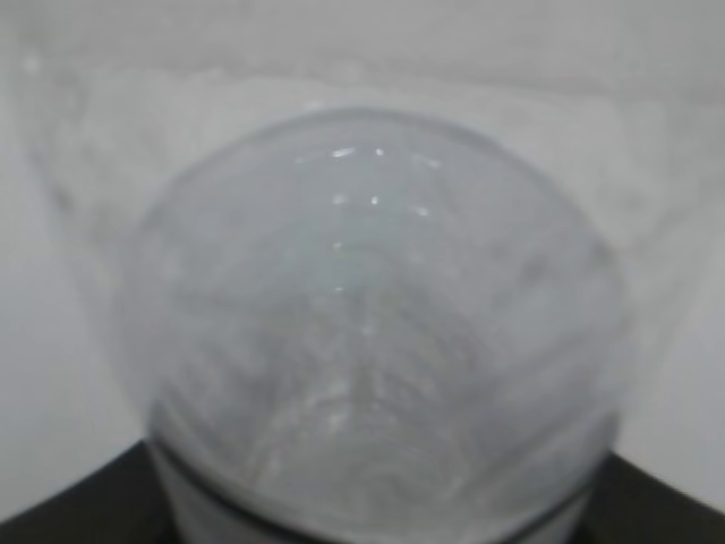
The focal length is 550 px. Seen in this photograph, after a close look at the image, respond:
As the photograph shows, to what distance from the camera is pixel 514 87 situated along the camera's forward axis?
0.361 m

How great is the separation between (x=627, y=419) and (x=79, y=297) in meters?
0.233

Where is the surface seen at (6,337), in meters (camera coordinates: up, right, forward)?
(-0.036, -0.152, 0.238)

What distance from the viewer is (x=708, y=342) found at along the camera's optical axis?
0.232 m

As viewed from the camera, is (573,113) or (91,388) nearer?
(91,388)

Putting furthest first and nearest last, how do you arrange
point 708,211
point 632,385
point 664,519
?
point 708,211 > point 632,385 > point 664,519

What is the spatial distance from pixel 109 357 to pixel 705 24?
0.360 m

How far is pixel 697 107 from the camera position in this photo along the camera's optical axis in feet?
1.146

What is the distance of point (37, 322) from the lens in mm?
243

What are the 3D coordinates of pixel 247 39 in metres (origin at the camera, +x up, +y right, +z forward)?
(0.140, -0.077, 0.366)

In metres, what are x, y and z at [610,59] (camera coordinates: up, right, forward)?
(0.119, 0.151, 0.345)

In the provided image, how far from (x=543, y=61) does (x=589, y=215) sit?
12.3 centimetres

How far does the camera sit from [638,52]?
33.9 cm

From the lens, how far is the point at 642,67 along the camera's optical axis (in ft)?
1.136

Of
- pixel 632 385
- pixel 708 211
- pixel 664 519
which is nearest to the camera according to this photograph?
pixel 664 519

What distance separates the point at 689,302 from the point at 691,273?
0.018 meters

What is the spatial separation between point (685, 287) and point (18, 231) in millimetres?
321

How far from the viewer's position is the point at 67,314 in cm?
24.6

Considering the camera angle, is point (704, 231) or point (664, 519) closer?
point (664, 519)

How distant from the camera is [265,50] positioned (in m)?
0.368

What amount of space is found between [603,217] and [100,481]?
0.867ft

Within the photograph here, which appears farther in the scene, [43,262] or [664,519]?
[43,262]

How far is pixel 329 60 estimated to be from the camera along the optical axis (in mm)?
366
